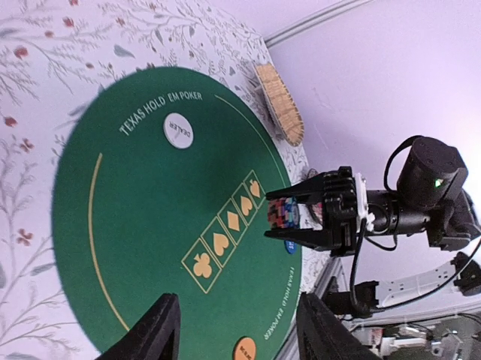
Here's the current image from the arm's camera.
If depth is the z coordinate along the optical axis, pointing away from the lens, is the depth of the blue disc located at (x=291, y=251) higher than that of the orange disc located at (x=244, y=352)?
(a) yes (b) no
a

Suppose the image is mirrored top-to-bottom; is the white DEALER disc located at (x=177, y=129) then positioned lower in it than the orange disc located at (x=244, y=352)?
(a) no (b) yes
b

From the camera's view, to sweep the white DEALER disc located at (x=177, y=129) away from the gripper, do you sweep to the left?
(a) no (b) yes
b

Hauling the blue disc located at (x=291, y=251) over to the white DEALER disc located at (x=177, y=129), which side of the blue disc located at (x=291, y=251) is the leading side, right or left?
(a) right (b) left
b

